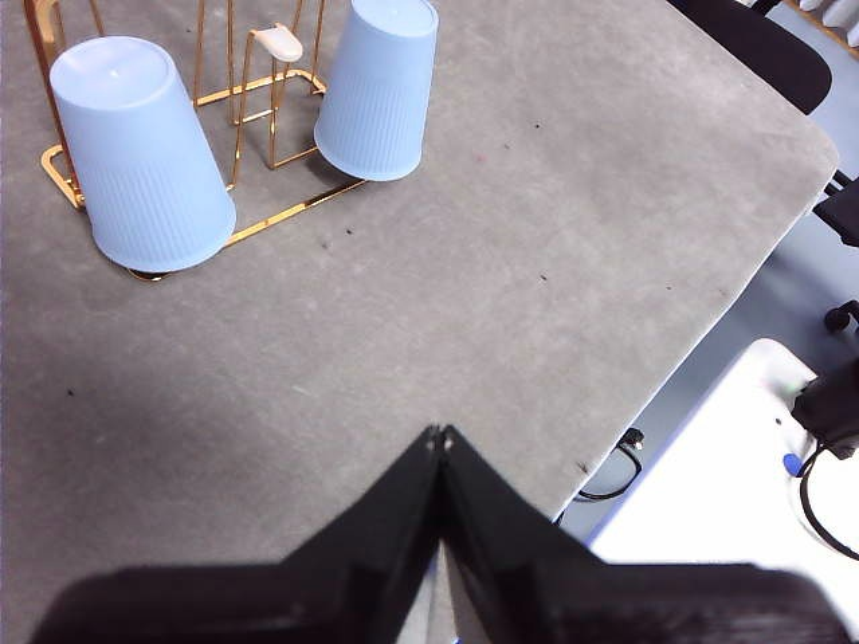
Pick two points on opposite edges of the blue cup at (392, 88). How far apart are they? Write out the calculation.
Physical span ≈ 6.7 cm
Opposite edges: (330, 80), (429, 94)
Span in pixels = √((429 - 330)² + (94 - 80)²) = 100 px
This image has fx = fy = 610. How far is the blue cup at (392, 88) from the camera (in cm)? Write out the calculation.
Depth = focal length · physical span / span in pixels = 610 · 6.7 / 100 = 40.9 cm
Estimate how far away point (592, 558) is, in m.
0.08
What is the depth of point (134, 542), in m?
0.33
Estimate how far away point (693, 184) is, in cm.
64.1
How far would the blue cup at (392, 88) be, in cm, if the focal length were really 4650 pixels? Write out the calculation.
Depth = focal length · physical span / span in pixels = 4650 · 6.7 / 100 = 311.6 cm
